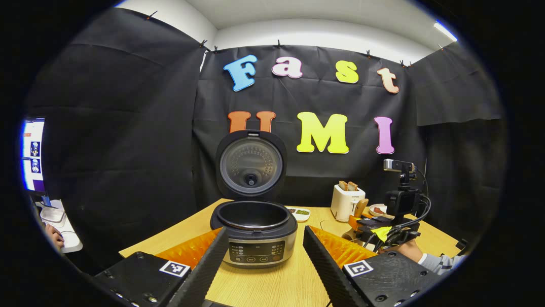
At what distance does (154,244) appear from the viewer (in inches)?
12.41

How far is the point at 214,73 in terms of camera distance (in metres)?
1.06

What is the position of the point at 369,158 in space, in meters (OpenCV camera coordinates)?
(0.657, 0.034, 0.958)

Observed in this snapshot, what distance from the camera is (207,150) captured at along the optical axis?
3.389 ft

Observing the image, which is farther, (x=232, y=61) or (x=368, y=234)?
(x=232, y=61)

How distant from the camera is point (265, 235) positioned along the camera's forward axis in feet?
0.98

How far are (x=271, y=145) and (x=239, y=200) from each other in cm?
22.0

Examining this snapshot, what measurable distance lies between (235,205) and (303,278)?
312 millimetres

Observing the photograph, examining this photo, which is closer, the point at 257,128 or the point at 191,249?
the point at 191,249

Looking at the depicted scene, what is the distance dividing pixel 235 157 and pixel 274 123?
24.67 inches

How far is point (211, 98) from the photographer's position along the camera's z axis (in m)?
1.05

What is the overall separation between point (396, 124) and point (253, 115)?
1060 millimetres

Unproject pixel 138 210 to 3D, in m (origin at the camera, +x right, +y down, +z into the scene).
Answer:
(-0.765, 0.357, 0.623)

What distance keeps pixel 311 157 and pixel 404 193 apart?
2.645ft

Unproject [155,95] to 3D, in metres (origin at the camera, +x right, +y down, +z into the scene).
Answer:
(-0.705, -0.412, 0.733)

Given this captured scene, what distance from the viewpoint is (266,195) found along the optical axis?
506 mm

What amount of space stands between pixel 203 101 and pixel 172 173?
0.61 m

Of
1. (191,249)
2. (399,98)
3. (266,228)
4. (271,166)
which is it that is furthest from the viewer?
(399,98)

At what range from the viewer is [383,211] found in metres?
0.66

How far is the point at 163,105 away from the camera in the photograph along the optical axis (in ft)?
2.61

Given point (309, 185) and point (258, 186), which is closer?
point (258, 186)

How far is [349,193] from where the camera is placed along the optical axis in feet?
2.10

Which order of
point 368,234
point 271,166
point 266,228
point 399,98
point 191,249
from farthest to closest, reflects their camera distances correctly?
point 399,98 → point 271,166 → point 266,228 → point 368,234 → point 191,249
